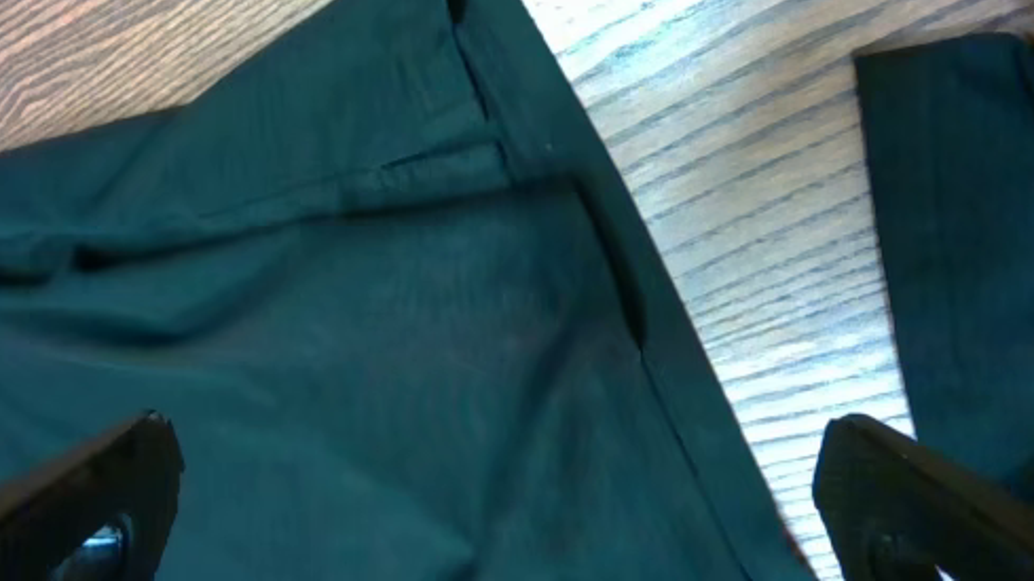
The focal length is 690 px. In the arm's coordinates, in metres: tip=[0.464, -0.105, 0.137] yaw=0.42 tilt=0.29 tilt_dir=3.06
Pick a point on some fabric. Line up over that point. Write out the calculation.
Fabric: at (1022, 138)
Spot straight below the gripper: (609, 186)
Error right in the image ≈ 0.112 m
Error up in the image ≈ 0.023 m
Image right, in the arm's axes = (cos(yaw), sin(yaw)) = (cos(0.42), sin(0.42)) = (0.913, 0.408)
Image up, in the arm's axes = (-sin(yaw), cos(yaw)) = (-0.408, 0.913)
Move = error right · image right + error up · image up = 0.112 · (0.913, 0.408) + 0.023 · (-0.408, 0.913) = (0.093, 0.067) m
Target = tip + move = (0.464, -0.105) + (0.093, 0.067) = (0.557, -0.038) m
Length of the move = √(0.093² + 0.067²) = 0.115 m
Lined up already (within 0.02 m)? 0.115 ≥ 0.02, so no
